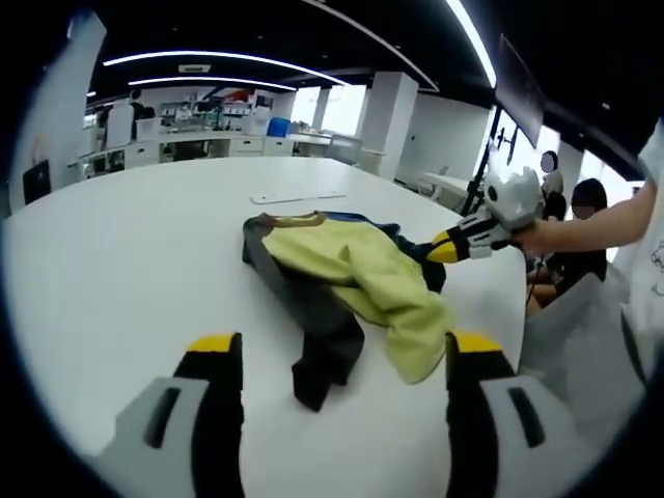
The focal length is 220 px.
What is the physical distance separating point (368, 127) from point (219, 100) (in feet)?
14.22

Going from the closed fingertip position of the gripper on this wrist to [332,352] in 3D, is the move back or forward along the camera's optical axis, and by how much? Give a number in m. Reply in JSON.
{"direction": "forward", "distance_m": 0.030}

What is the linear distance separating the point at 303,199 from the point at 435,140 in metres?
5.26

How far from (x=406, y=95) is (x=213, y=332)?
5231mm

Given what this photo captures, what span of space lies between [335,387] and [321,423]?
40 millimetres

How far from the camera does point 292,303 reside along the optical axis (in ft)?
0.63

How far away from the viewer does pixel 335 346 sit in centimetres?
16.2

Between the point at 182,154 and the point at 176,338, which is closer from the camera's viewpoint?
the point at 176,338

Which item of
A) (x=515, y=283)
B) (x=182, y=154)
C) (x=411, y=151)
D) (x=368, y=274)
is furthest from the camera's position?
(x=411, y=151)

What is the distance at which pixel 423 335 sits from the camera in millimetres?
196

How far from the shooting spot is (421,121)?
4.68 meters

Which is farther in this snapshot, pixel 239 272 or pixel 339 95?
pixel 339 95

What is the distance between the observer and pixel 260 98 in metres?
4.31

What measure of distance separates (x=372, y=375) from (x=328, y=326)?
0.07m

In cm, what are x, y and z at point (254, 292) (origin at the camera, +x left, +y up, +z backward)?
(10.6, -6.0, -24.7)

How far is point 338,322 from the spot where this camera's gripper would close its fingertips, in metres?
0.06

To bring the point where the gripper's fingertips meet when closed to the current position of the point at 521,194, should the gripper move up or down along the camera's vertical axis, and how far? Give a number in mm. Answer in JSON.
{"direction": "up", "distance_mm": 112}

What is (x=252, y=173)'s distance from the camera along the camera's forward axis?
69.3 centimetres

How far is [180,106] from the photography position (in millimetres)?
3634

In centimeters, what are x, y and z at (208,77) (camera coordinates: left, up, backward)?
(381.8, 473.1, -399.4)

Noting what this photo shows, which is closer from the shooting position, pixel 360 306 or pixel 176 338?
pixel 176 338

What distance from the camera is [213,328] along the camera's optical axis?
18.6 centimetres

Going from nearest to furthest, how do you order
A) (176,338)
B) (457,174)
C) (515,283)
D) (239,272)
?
(176,338) < (239,272) < (515,283) < (457,174)

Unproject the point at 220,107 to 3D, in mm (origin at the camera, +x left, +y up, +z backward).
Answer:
(3345, 3740, -4506)

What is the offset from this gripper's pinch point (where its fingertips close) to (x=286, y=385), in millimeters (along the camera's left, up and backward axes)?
(45, -74, -33)

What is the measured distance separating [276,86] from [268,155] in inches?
215.86

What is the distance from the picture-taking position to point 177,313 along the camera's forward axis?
0.18 metres
